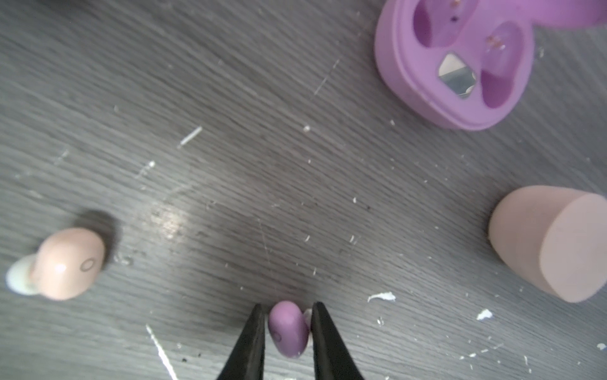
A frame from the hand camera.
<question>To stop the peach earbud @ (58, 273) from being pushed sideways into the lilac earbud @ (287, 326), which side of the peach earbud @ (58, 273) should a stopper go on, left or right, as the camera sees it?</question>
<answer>right</answer>
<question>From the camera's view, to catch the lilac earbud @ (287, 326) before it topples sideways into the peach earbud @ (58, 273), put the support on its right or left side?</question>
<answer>left</answer>
